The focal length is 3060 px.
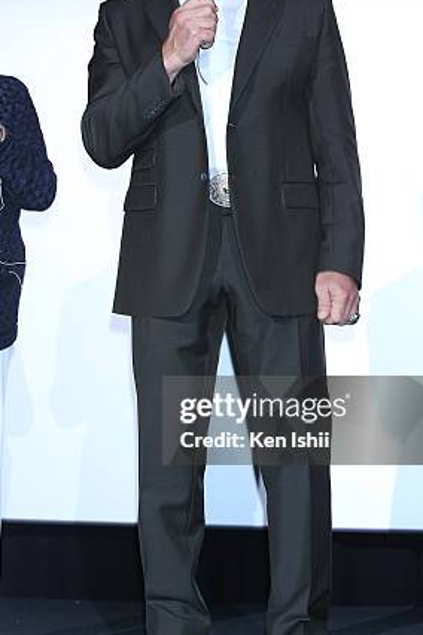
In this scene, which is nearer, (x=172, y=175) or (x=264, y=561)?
(x=172, y=175)

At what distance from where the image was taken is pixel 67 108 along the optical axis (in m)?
8.00

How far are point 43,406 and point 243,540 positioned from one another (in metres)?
0.64

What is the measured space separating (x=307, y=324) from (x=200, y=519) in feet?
1.50

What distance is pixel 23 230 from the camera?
8063 mm

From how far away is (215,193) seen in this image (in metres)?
5.86

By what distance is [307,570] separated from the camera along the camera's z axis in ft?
19.3

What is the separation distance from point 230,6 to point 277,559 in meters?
1.09

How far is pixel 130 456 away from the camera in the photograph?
8.04 m

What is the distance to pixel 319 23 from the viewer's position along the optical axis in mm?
6002

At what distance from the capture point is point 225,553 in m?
8.03

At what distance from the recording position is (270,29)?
19.4ft

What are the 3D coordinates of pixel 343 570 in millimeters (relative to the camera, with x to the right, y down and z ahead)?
(344, 659, 7982)

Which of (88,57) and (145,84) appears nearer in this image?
(145,84)

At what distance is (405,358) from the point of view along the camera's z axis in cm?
783

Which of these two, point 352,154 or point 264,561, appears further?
point 264,561

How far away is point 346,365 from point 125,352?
596mm

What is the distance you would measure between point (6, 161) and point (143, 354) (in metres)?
0.50

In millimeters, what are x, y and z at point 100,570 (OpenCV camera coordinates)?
(-295, 672, 8147)

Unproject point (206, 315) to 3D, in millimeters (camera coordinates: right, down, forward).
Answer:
(-10, -4, 5923)

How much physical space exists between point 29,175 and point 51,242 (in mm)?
1888
